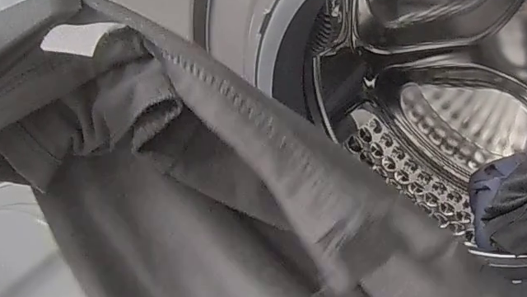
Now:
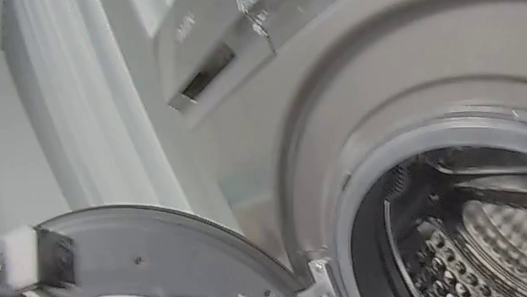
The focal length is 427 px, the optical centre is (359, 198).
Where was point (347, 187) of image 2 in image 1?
[267, 27]
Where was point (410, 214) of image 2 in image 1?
[343, 95]
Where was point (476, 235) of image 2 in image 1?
[414, 122]
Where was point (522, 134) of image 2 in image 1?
out of view
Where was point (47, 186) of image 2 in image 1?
out of view
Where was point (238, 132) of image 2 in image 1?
out of view
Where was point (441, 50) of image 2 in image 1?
out of view
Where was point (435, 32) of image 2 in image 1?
out of view
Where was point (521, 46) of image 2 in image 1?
out of view
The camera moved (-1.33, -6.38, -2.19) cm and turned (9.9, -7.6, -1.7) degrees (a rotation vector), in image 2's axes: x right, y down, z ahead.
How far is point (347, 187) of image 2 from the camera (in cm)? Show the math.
Same point in image 1: (267, 27)
Lens distortion: too large to triangulate
Estimated depth ≈ 34.5 cm
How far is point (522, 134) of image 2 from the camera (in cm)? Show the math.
Same point in image 1: out of view, so can't triangulate
Estimated depth ≈ 22.9 cm
